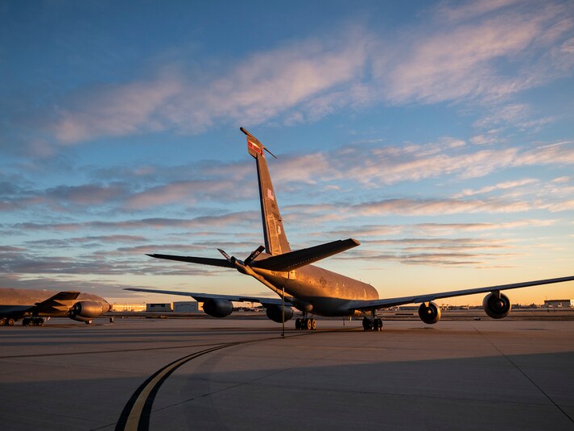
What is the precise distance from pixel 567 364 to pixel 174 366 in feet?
31.5

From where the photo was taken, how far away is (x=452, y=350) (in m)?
14.5

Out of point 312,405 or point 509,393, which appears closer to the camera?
point 312,405

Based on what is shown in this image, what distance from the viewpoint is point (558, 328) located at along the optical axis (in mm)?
29898

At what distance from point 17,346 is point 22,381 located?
8.77 metres

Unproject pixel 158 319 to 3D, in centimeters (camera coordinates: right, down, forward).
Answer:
(-1882, 1538, 5932)

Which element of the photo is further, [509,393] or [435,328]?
[435,328]

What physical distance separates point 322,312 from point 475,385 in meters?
20.2

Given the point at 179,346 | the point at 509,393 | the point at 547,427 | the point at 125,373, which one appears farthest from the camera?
the point at 179,346

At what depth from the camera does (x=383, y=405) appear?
6.08 meters

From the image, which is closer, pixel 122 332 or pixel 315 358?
pixel 315 358

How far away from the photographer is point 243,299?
90.2ft

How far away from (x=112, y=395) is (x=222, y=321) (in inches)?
1890

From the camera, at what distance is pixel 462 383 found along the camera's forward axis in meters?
8.01

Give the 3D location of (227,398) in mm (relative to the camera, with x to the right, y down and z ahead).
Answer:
(-937, 2854, 6320)

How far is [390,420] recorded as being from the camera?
17.4ft

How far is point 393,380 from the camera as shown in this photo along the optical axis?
821 centimetres

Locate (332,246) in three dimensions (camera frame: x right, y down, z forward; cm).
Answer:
(173, 128, 1682)

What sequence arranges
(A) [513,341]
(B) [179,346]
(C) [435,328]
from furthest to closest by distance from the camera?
(C) [435,328] → (A) [513,341] → (B) [179,346]

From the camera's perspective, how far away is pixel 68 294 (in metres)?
34.6

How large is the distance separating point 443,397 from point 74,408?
5560 millimetres

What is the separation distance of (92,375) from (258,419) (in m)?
5.00

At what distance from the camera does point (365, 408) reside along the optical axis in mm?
5873
